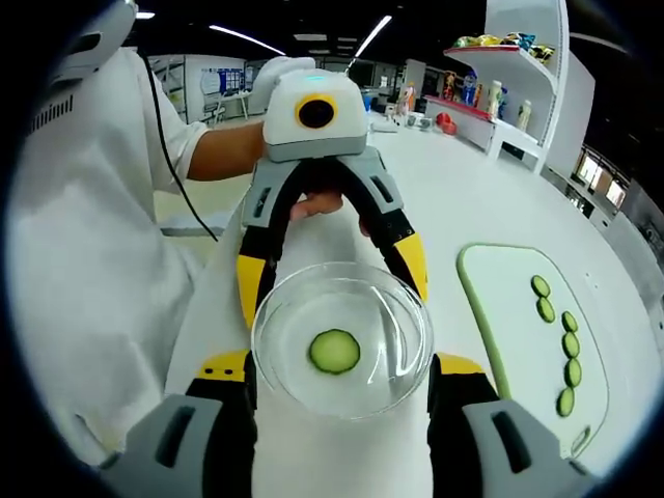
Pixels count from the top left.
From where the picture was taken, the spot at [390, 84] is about 5071 mm away.
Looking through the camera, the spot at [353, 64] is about 4688 mm away.
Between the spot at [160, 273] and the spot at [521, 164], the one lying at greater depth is the spot at [521, 164].
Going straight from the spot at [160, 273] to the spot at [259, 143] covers 212 mm.
